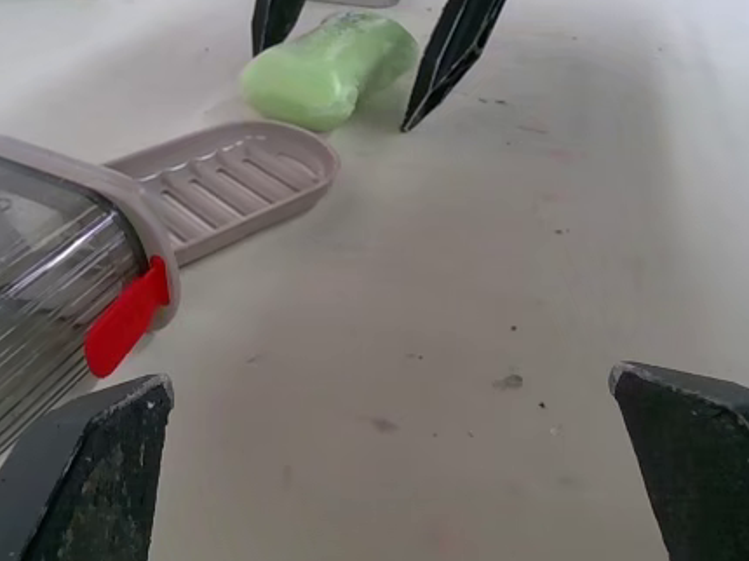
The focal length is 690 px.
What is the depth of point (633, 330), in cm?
19.2
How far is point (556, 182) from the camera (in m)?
0.253
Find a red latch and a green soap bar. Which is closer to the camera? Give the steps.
Red latch: at (121, 326), depth ≈ 15.8 cm
Green soap bar: at (310, 81), depth ≈ 27.0 cm
Compare the depths: 15.8 < 27.0
Answer: red latch
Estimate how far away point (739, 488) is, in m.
0.073
